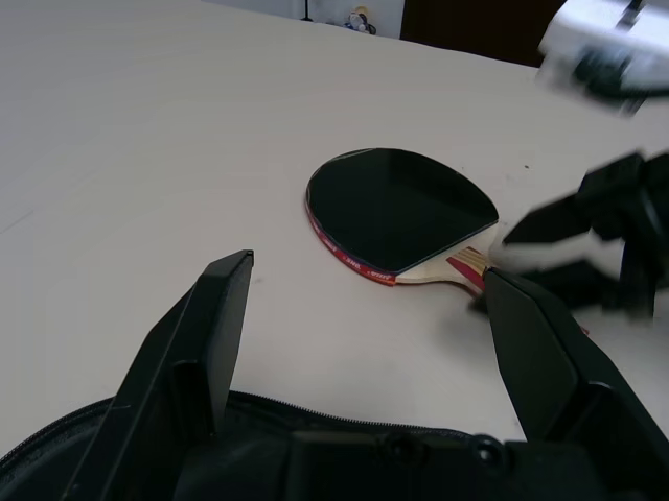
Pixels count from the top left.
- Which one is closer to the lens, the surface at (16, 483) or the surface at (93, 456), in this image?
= surface at (93, 456)
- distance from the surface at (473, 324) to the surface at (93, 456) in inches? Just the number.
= 9.3
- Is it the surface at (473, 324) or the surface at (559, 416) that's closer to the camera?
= surface at (559, 416)
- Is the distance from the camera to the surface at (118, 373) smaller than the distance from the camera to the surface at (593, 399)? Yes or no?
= no
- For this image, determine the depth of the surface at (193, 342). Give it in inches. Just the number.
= 3.2
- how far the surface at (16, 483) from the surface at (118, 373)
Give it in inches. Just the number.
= 2.4
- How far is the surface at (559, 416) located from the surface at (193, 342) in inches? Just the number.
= 3.0
